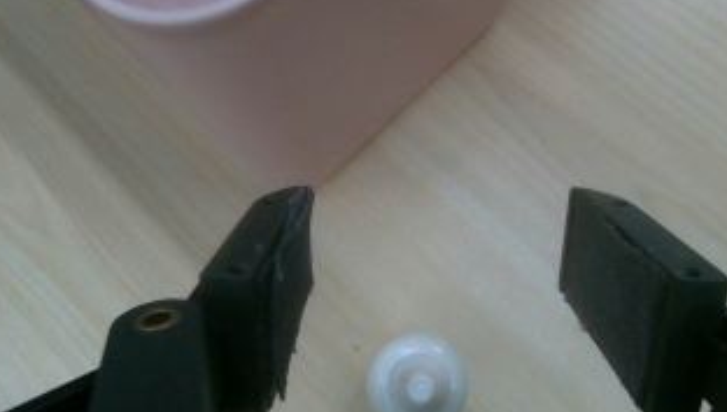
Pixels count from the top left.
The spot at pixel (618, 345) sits 80 millimeters from the camera.
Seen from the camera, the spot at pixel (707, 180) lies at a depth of 215 millimeters.
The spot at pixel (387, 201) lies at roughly 225 millimeters from the camera.
